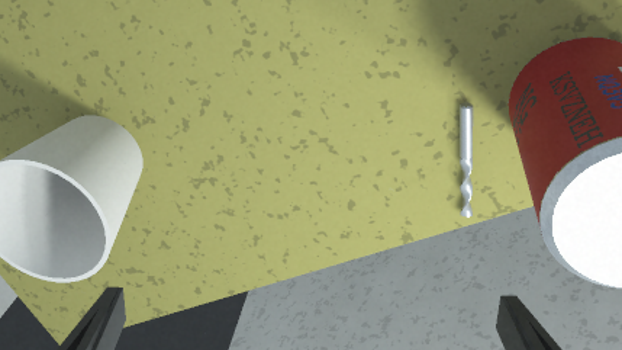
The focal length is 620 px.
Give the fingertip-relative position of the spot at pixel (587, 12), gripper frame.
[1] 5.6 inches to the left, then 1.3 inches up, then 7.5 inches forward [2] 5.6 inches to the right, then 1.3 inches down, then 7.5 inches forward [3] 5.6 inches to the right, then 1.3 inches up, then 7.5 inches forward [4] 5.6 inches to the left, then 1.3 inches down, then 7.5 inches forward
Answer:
[3] 5.6 inches to the right, then 1.3 inches up, then 7.5 inches forward
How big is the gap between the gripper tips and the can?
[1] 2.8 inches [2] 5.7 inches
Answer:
[2] 5.7 inches
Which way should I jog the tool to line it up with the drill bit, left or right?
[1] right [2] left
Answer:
[1] right
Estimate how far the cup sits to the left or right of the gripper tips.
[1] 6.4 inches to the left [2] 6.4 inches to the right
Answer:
[1] 6.4 inches to the left
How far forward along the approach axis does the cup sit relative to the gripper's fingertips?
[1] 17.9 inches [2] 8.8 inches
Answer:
[2] 8.8 inches
